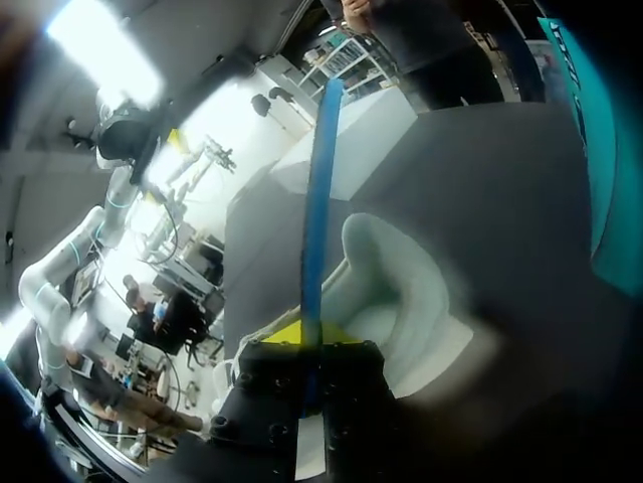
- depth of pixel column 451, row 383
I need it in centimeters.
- about 10.5 centimeters
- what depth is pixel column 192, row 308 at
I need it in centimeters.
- about 211.5 centimeters
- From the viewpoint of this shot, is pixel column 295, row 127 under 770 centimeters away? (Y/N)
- Y
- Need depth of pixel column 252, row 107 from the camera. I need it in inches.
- about 148.5 inches
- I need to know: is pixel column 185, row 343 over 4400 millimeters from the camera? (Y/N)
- N
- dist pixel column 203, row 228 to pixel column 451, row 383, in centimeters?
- about 479.5 centimeters
